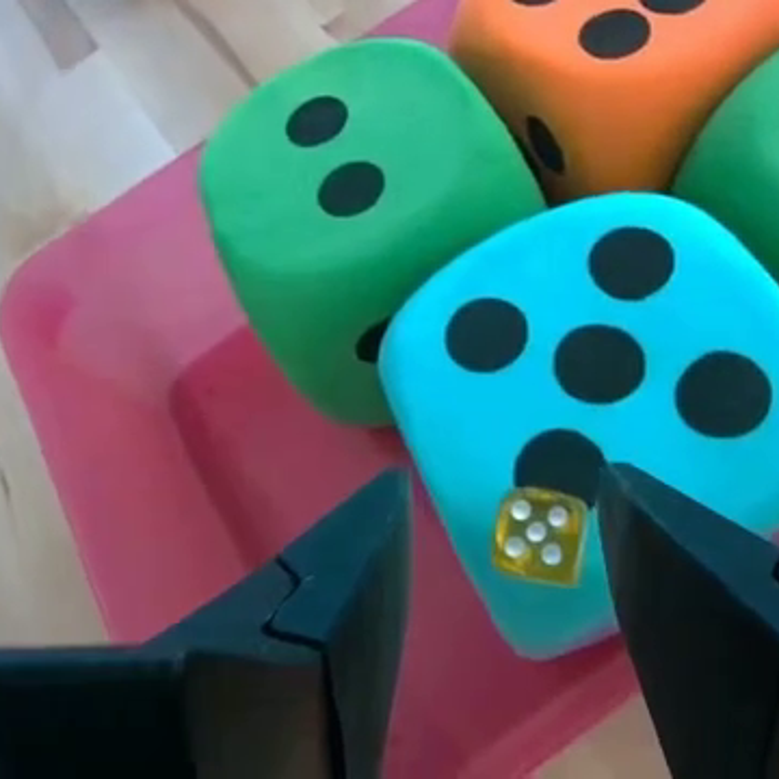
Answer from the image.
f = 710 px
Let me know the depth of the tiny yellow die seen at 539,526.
12.2 cm
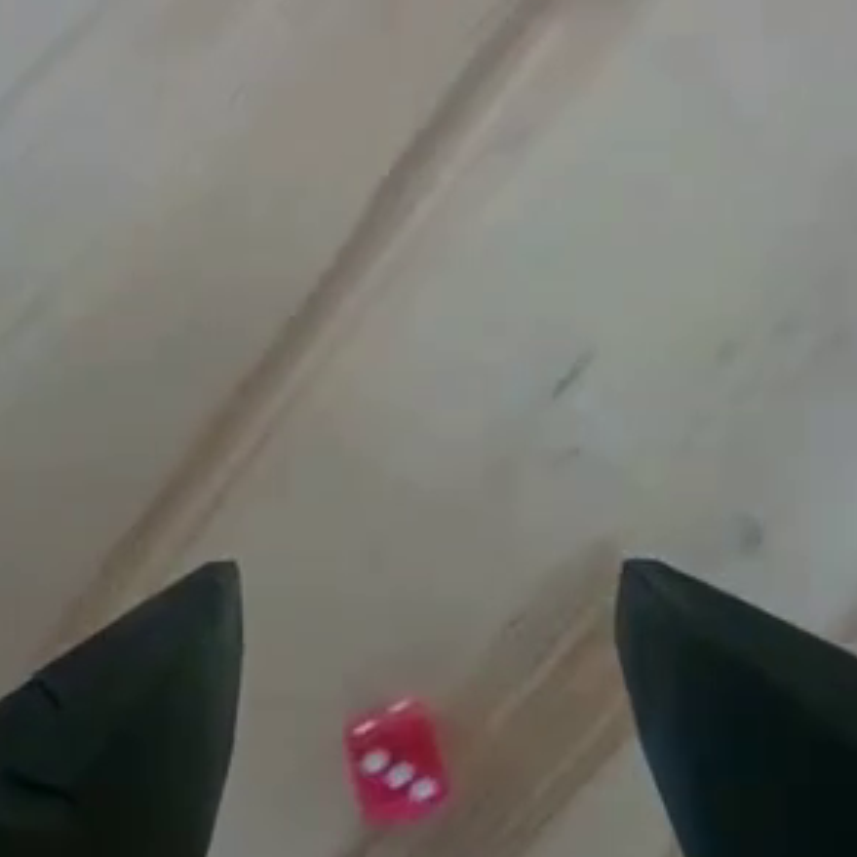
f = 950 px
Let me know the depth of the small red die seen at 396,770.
15.1 cm
